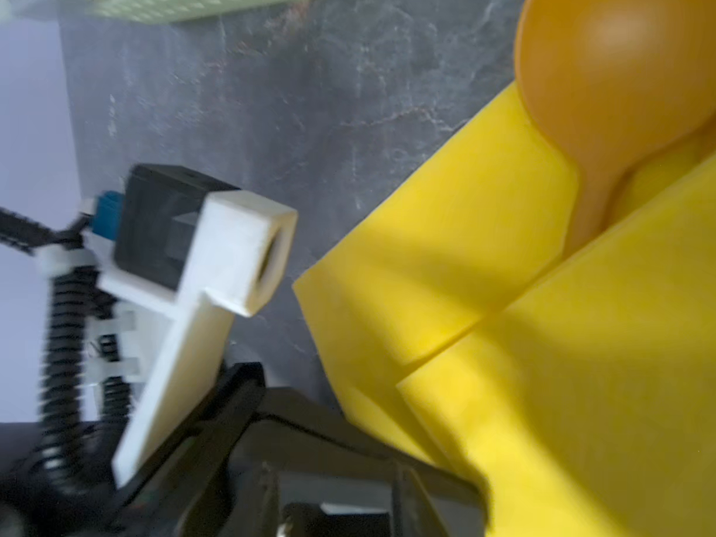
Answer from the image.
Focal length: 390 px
Compared with the surface at <704, 389>, the surface at <457, 310> is farther from the lens by 46 millimeters.
By my estimate, the surface at <545, 196> is 105 millimeters from the camera.
From the lens, the surface at <546, 307> is about 102 millimeters away.
By my estimate, the surface at <272, 118> is 178 millimeters from the camera.
The segment joining the surface at <272, 118> and the surface at <545, 196> has a length of 123 millimeters.
The camera's distance to the surface at <451, 394> comes out to 130 millimeters.
From where the picture was taken, the surface at <288, 174> is about 177 millimeters away.
